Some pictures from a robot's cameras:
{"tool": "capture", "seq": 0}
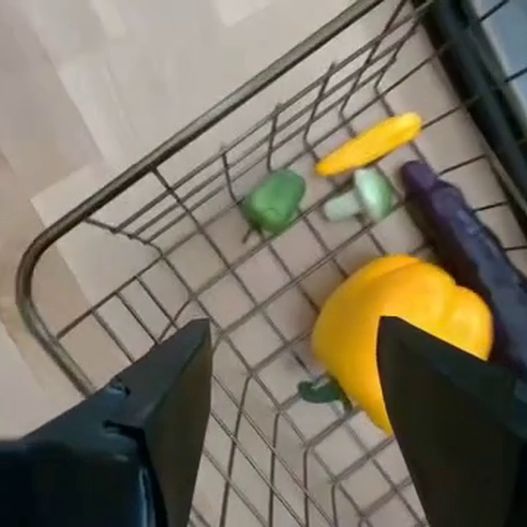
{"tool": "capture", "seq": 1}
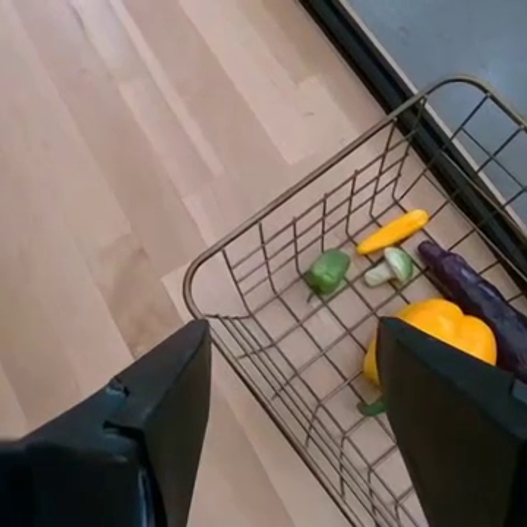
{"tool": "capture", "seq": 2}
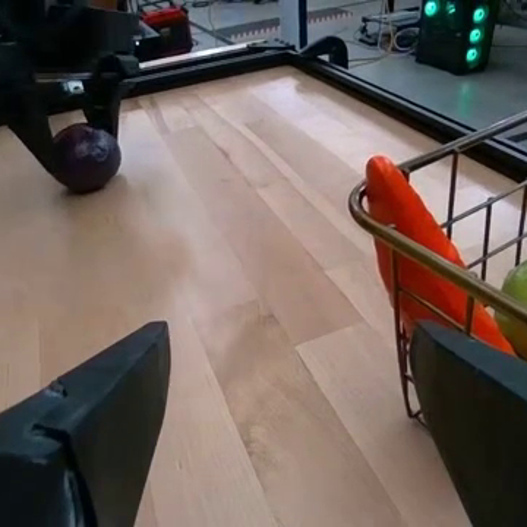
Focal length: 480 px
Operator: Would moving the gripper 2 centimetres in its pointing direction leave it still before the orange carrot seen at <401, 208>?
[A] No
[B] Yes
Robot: [B] Yes
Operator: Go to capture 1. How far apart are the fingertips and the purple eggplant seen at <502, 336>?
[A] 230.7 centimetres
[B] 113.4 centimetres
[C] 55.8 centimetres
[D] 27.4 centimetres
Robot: [D] 27.4 centimetres
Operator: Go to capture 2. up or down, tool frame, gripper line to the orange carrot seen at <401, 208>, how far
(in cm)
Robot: 1.9 centimetres up.
